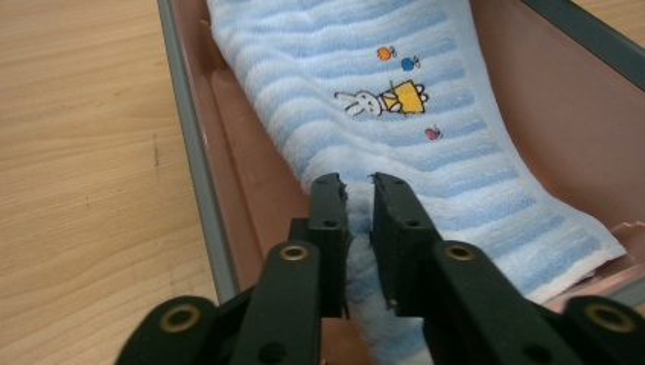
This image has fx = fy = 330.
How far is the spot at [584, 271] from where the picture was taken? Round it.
about 0.14 metres
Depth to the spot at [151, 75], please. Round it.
about 0.27 metres
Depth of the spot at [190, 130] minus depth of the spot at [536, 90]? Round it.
about -0.07 metres
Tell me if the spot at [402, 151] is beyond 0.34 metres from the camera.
no
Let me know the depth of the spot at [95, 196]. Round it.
about 0.20 metres
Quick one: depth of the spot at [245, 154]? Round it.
about 0.22 metres
